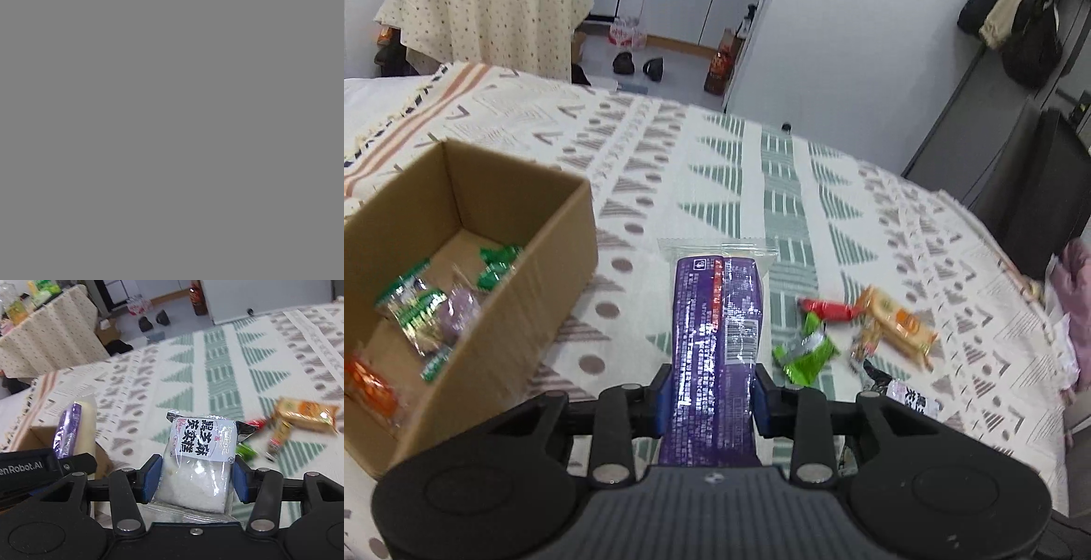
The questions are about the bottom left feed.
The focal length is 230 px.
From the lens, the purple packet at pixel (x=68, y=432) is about 19 centimeters away.
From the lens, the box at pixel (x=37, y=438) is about 37 centimeters away.
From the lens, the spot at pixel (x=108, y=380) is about 60 centimeters away.
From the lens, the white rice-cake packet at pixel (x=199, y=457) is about 13 centimeters away.
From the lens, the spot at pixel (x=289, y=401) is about 29 centimeters away.
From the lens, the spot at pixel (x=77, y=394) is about 61 centimeters away.
